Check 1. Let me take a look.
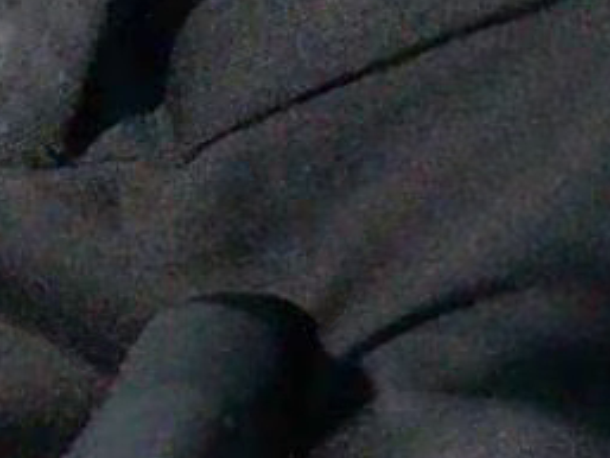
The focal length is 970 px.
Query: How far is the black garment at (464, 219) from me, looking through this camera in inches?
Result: I'd say 3.6 in.
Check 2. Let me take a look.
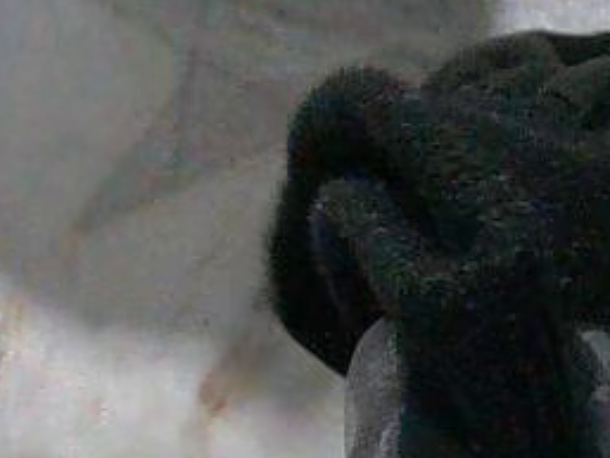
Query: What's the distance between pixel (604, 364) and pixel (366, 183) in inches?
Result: Around 1.0 in, point to point.
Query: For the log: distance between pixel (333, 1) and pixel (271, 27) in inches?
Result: Around 1.8 in, point to point.
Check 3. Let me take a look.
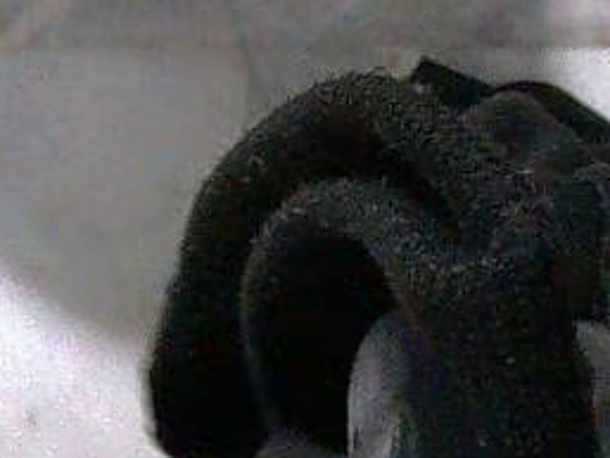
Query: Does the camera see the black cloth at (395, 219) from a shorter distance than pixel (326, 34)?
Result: Yes.
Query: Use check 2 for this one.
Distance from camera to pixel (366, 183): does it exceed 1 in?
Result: Yes.
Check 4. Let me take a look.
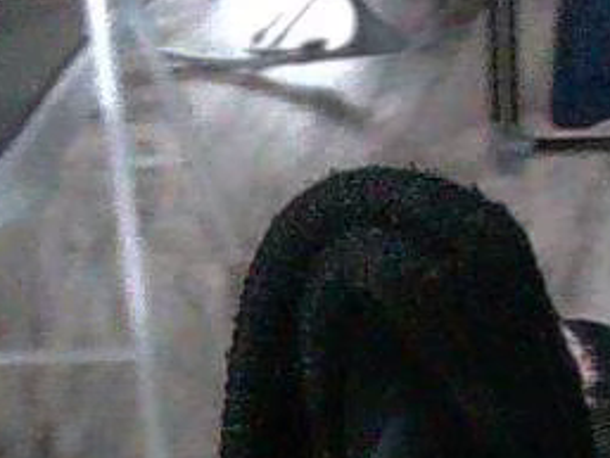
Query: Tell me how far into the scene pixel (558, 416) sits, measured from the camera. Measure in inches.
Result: Maybe 2.5 in.
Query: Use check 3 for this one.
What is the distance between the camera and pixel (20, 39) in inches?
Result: Maybe 26.2 in.
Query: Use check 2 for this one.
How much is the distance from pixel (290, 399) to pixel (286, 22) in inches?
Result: They're about 9.9 in apart.
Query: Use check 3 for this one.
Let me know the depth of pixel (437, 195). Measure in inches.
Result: It's about 3.1 in away.
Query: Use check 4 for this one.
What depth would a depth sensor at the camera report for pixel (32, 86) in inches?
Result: 31.2 in.
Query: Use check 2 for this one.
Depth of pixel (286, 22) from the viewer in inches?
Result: Depth: 26.0 in.
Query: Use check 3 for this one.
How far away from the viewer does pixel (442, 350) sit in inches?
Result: 2.7 in from the camera.
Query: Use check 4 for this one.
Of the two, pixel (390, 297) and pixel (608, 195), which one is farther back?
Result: Pixel (608, 195).
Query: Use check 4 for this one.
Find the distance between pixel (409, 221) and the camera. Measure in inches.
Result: About 3.0 in.
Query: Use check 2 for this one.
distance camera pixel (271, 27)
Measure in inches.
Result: Around 26.1 in.
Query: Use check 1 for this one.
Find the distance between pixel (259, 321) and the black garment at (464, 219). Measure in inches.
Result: About 0.9 in.
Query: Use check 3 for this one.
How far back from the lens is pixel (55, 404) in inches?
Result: Roughly 25.7 in.
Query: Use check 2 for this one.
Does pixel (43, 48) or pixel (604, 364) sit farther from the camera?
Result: I think pixel (43, 48).
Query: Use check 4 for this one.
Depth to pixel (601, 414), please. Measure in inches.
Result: It's 2.6 in away.
